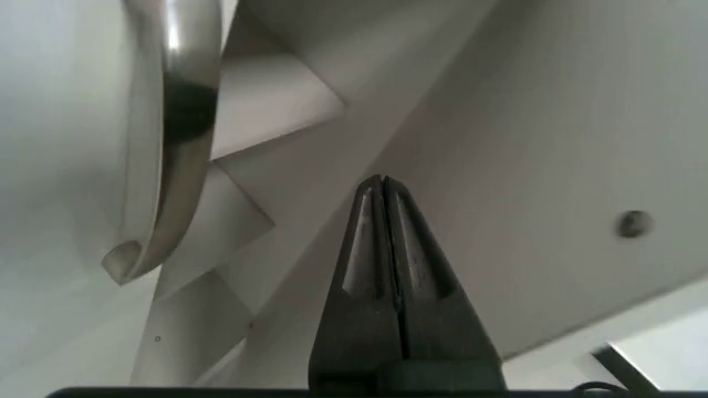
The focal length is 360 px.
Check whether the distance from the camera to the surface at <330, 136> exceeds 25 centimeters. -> Yep
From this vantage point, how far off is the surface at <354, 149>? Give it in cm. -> 36.7 centimeters
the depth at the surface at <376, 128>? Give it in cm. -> 34.9 centimeters
